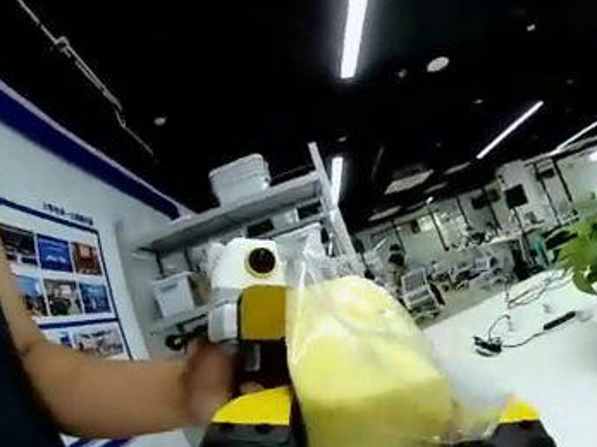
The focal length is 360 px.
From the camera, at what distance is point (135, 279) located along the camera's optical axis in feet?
7.91

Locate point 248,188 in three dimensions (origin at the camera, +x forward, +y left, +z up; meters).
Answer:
(2.485, 0.348, 0.241)

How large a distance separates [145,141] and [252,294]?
131.78 inches

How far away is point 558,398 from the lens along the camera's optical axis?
1.538 ft

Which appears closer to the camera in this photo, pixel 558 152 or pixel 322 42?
pixel 322 42

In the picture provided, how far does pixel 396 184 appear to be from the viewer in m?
5.58

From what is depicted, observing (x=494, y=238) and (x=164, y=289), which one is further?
(x=494, y=238)

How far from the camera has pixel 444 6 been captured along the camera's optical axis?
90.98 inches

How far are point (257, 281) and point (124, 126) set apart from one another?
290.7 cm

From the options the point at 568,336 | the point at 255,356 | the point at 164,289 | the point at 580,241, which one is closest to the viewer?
the point at 255,356

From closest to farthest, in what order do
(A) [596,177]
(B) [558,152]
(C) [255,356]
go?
(C) [255,356], (A) [596,177], (B) [558,152]

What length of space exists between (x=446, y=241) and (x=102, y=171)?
4.83 meters

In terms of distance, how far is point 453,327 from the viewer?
54.24 inches

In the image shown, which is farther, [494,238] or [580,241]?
[494,238]

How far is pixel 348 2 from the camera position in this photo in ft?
6.58

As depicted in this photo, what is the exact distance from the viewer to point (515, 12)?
2.41 meters

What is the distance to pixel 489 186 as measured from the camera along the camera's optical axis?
206.78 inches

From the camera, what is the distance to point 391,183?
559.5 centimetres

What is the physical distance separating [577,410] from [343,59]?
2717 mm

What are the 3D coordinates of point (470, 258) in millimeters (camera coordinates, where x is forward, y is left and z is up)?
(5091, -2618, -545)

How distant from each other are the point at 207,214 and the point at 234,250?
6.926 feet

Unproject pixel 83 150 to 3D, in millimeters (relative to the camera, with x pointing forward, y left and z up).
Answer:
(2266, 1593, 518)

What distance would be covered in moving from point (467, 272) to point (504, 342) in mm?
4611
